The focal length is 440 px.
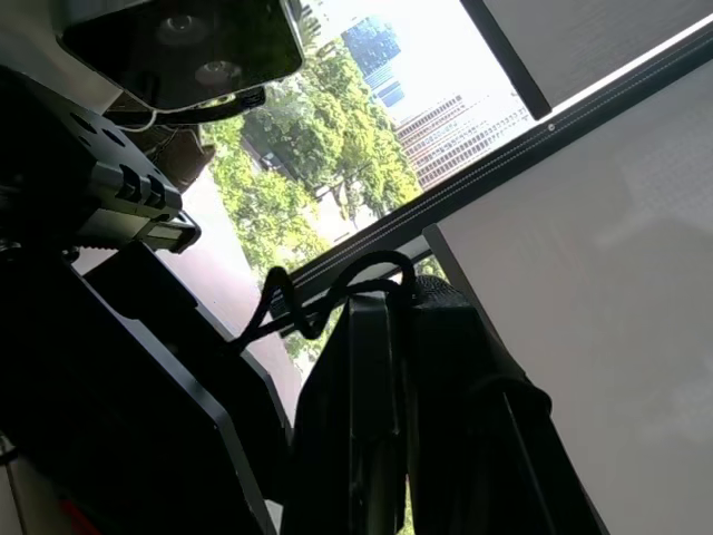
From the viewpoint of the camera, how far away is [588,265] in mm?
581

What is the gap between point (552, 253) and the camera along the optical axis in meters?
0.59

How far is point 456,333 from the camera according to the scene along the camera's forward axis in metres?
0.07

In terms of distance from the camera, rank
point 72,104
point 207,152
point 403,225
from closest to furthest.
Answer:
point 72,104 → point 207,152 → point 403,225

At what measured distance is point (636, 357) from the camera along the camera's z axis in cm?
55.0

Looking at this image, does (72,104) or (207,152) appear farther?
(207,152)

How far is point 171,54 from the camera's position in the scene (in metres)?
0.10

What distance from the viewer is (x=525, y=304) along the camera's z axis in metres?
0.59

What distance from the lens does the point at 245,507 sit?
86 mm

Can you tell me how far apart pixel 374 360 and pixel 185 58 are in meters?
0.08

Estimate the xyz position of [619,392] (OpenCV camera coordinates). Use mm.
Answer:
(341, 161, 549)

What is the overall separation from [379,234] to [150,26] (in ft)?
2.01

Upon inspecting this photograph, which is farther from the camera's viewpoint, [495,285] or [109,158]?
[495,285]

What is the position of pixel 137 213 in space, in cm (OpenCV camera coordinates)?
(-5.5, -1.4, 11.5)

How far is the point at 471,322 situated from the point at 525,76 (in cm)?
64.6

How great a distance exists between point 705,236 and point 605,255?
0.393 ft

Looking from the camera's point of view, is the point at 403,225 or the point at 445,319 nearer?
the point at 445,319

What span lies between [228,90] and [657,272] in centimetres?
62.1

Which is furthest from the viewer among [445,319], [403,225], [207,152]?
[403,225]

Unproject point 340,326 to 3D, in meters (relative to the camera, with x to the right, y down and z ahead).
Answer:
(-0.002, 0.011, 0.078)

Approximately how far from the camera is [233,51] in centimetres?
10.0

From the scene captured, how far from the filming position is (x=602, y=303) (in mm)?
569

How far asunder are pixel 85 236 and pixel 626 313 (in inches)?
24.57
